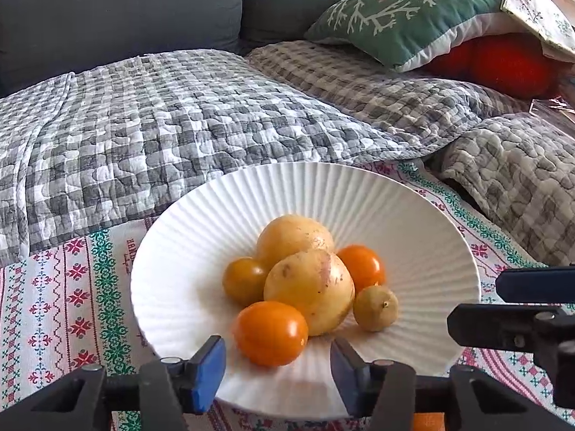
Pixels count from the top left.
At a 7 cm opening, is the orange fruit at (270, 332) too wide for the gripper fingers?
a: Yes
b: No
b

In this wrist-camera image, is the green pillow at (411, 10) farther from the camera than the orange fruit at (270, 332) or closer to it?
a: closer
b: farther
b

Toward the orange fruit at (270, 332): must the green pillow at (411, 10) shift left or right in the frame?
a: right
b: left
b

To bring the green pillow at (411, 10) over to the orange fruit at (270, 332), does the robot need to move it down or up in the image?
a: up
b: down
b

